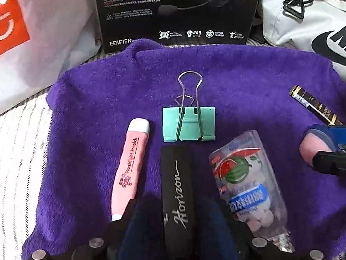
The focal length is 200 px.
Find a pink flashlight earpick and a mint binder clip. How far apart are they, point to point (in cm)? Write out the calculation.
Pink flashlight earpick: at (130, 170), depth: about 13.3 cm
Mint binder clip: at (189, 123), depth: about 15.4 cm
Offset in the image plane: about 5.4 cm
Depth offset = 15.4 - 13.3 = 2.1 cm
Distance = sqrt(offset in the image plane^2 + depth offset^2) = sqrt(5.4^2 + 2.1^2) = 5.8 cm
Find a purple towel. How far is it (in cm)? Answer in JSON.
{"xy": [245, 81], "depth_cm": 20.3}
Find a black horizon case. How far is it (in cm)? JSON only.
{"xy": [179, 199], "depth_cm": 12.5}
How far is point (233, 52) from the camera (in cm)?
18.8
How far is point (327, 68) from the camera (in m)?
0.199
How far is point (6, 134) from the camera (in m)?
0.164
